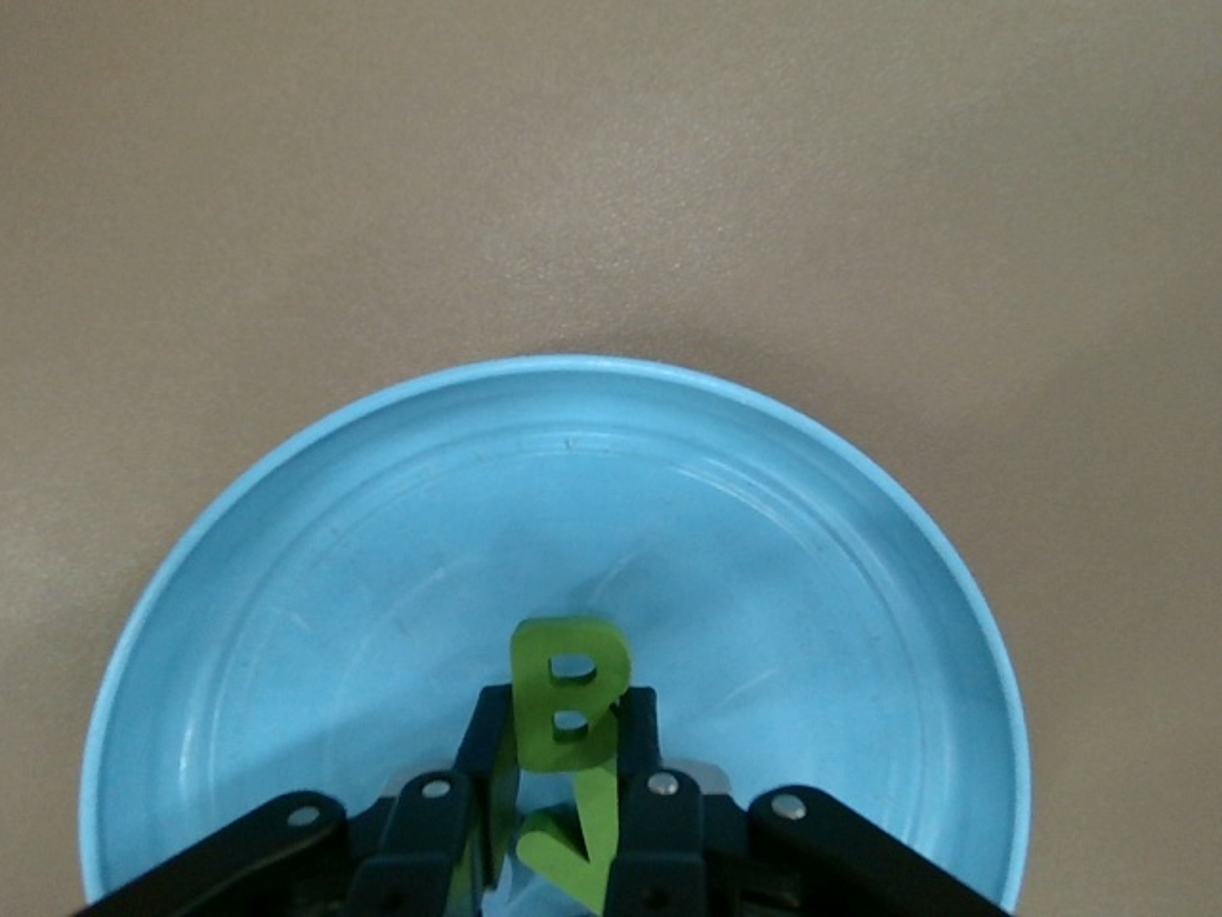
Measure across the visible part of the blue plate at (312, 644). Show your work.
Actual size ~ 17.5 cm
Edge pixels: (128, 625), (997, 634)
Size in pixels = sqrt((997 - 128)**2 + (634 - 625)**2) = 869 px
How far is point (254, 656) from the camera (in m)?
0.164
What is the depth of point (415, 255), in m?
0.165
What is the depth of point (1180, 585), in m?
0.179
